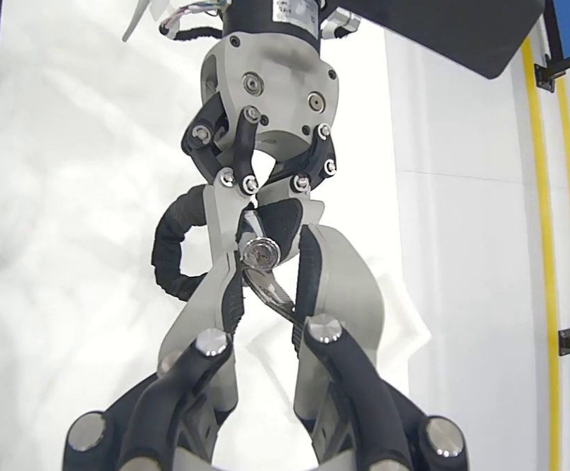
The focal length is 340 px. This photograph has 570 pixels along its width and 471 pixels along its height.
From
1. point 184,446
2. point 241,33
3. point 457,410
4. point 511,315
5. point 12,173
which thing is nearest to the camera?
point 184,446

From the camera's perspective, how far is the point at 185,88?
1.580ft

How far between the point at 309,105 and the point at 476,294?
5.419 ft

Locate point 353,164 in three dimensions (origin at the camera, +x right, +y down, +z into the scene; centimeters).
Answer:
(10.9, -12.0, 58.0)

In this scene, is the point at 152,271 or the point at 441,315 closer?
the point at 152,271

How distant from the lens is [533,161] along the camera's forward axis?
1.83 meters

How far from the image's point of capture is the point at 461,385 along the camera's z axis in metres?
1.48

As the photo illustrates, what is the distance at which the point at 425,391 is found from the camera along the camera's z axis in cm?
138.7

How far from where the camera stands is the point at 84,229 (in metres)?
0.41

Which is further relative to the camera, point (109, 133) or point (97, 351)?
point (109, 133)

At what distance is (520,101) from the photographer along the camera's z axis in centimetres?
184.0

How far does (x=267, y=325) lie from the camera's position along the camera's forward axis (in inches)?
19.45

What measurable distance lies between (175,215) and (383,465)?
0.611 ft

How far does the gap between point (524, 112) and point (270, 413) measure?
2.12 m

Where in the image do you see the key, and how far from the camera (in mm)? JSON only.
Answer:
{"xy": [269, 294], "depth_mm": 163}

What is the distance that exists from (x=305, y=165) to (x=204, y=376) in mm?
144

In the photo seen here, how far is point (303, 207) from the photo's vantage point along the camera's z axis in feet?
0.62

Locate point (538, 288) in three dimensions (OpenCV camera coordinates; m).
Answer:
(1.335, 0.279, 1.763)
